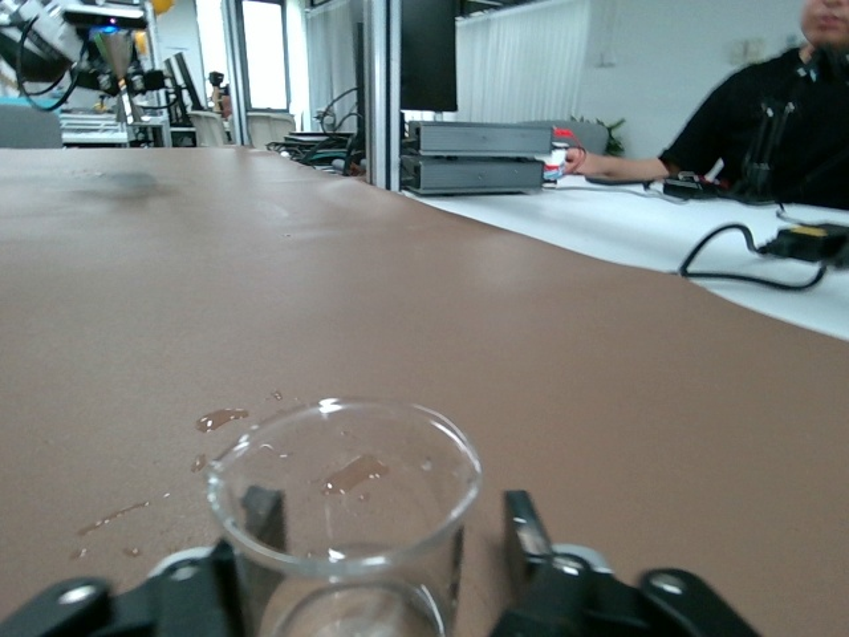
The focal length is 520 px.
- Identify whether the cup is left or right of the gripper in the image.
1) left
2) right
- 1
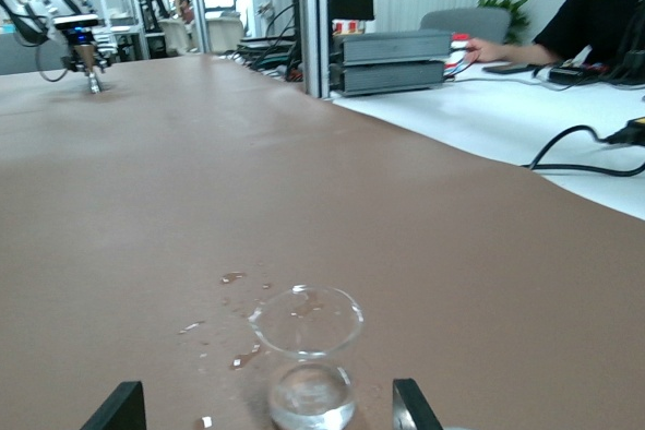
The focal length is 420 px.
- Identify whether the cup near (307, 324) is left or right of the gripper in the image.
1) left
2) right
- 2
